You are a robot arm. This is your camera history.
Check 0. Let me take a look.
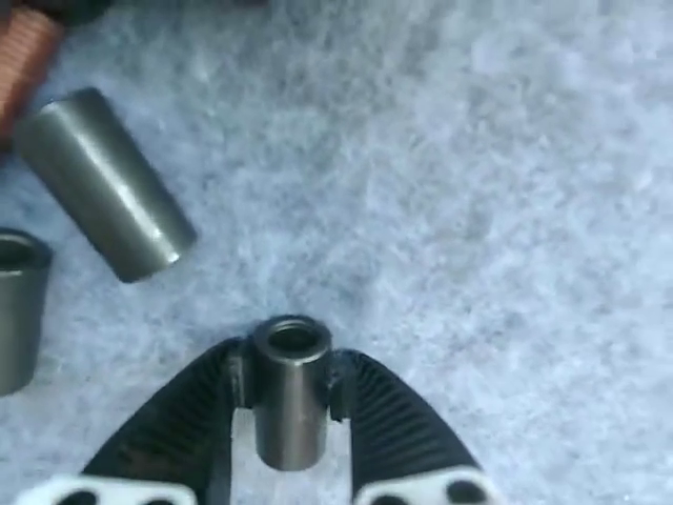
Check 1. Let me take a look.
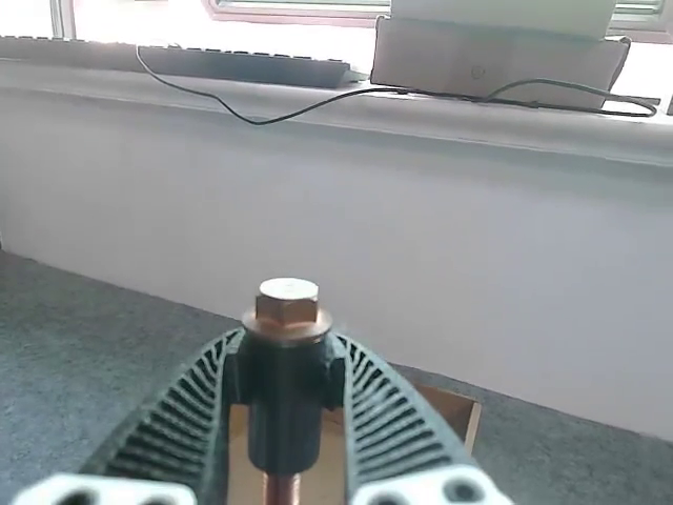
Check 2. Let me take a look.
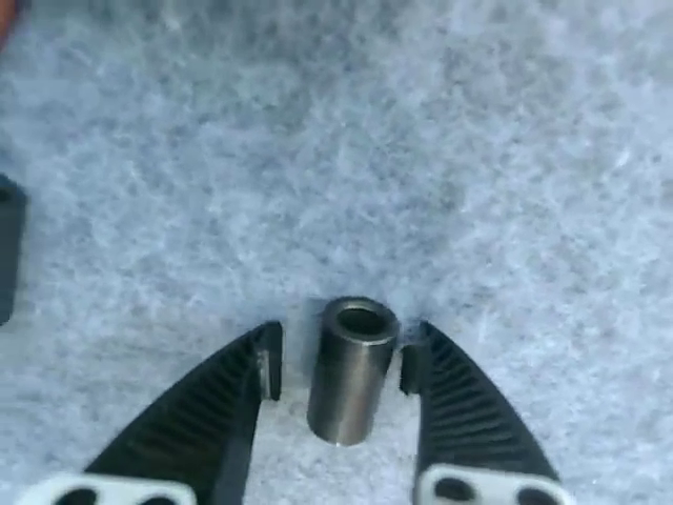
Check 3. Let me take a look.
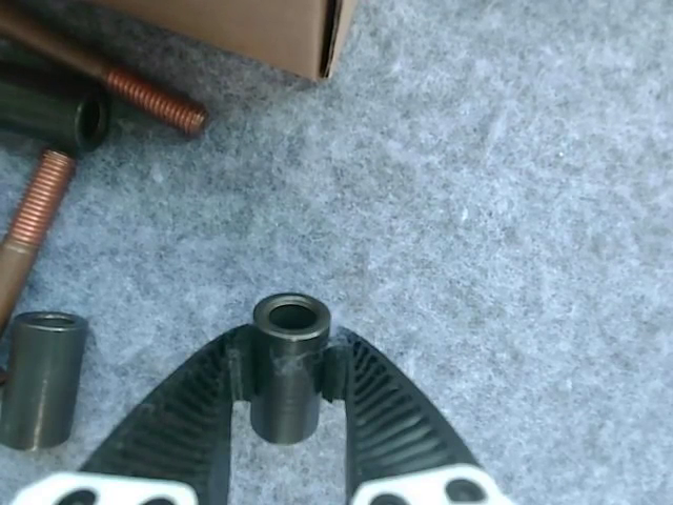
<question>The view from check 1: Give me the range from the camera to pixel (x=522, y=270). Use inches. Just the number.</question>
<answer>16.0</answer>
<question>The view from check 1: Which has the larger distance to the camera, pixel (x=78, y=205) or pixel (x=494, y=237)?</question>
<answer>pixel (x=78, y=205)</answer>
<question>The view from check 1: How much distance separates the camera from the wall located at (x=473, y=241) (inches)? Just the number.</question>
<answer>16.3</answer>
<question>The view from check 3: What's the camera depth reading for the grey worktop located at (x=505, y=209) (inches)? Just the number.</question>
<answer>5.1</answer>
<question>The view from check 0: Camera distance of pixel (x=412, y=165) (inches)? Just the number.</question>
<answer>4.2</answer>
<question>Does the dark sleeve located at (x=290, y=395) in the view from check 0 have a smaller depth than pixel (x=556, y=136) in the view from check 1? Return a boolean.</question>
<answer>true</answer>
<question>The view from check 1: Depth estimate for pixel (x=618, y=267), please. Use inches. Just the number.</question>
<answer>14.7</answer>
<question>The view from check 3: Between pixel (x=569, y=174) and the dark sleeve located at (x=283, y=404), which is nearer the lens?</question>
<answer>dark sleeve located at (x=283, y=404)</answer>
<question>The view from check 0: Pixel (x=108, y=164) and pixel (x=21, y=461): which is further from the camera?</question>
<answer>pixel (x=21, y=461)</answer>
